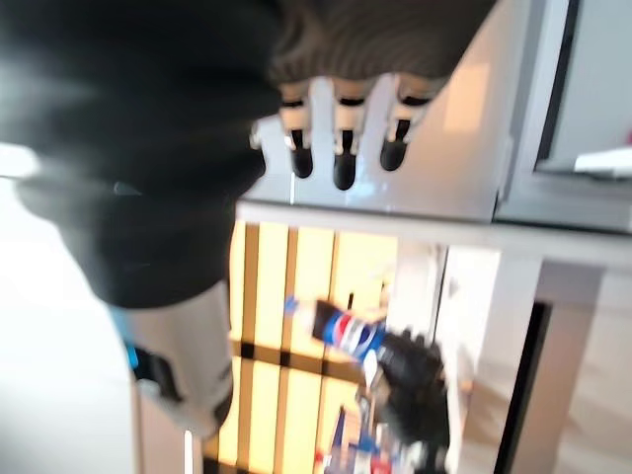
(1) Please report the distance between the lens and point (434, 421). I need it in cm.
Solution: 35 centimeters
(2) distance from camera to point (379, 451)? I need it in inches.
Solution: 30 inches
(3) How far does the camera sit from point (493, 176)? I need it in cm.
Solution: 33 centimeters
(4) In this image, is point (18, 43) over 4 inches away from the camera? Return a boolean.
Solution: false
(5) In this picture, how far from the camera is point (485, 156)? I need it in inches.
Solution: 13 inches
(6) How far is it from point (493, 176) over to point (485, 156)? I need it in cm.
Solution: 2 centimeters
